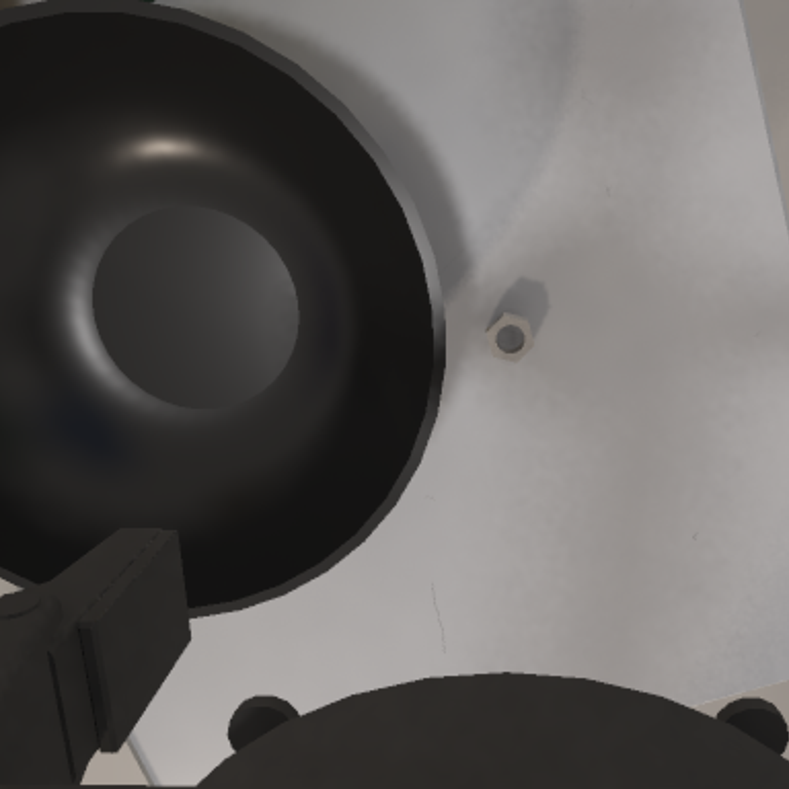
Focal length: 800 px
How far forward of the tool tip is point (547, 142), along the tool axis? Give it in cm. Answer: 14 centimetres ahead.
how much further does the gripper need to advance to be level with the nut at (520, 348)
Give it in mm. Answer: Estimated 131 millimetres.
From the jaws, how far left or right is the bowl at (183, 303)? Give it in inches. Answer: Close to 4 inches left.
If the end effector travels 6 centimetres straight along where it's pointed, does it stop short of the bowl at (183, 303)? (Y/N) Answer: Y.
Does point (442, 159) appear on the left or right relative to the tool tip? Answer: From what I can see, left.
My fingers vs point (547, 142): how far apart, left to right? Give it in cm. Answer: Just about 1 centimetre right.
